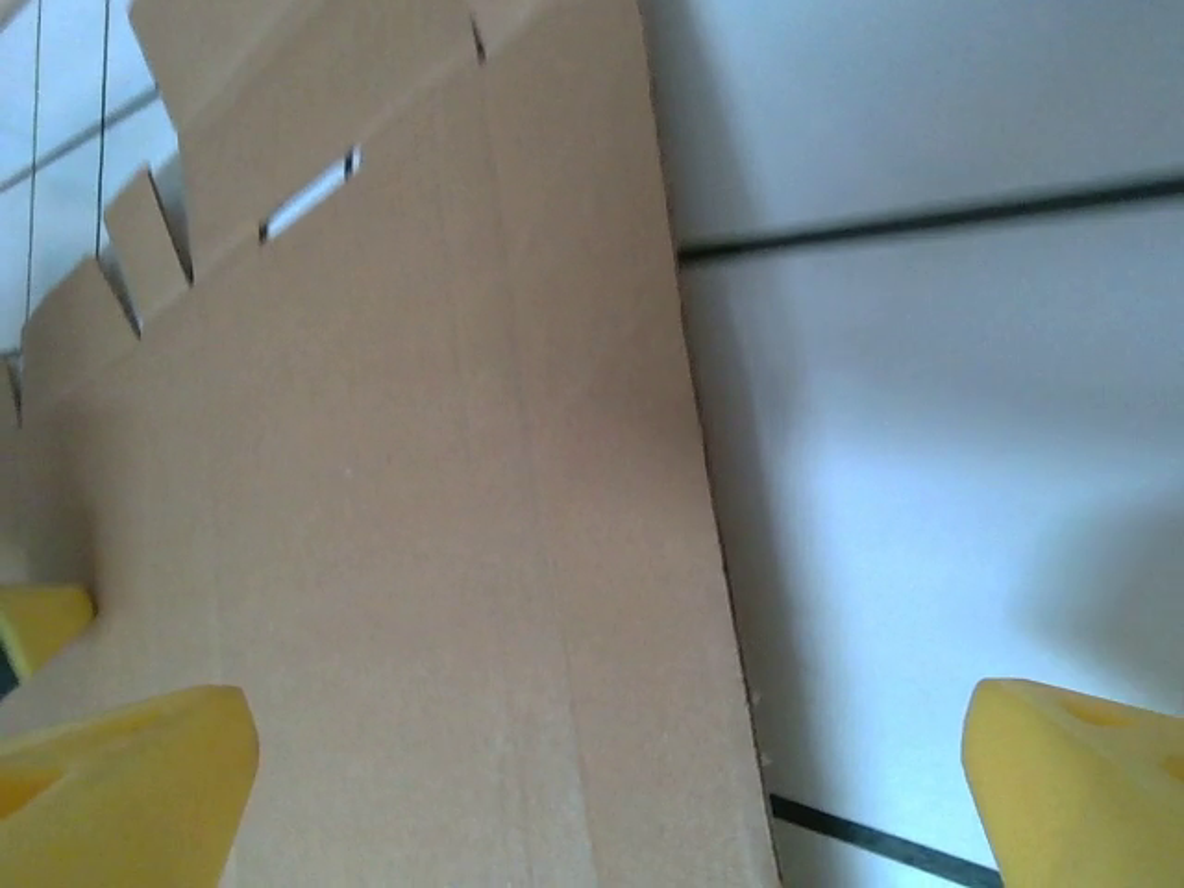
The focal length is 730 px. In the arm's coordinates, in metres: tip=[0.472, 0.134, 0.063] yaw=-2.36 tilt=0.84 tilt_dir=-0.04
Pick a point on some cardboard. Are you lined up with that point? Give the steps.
Cardboard: pixel (383, 481)
Where the gripper would land if it went straight down: (768, 664)
Gap right in the picture ~ -0.110 m
Gap up in the picture ~ 0.039 m
Picture right, in the arm's axes = (cos(yaw), sin(yaw)) = (cos(-2.36), sin(-2.36)) = (-0.710, -0.704)
Picture up, in the arm's axes = (-sin(yaw), cos(yaw)) = (0.704, -0.710)
Move = gap right * picture right + gap up * picture up = -0.110 * (-0.710, -0.704) + 0.039 * (0.704, -0.710) = (0.106, 0.050) m
Goal = tip + move = (0.472, 0.134) + (0.106, 0.050) = (0.578, 0.184) m
Distance to move = sqrt(0.106**2 + 0.050**2) = 0.117 m
Lined up (within 0.02 m)? 0.117 >= 0.02, so no
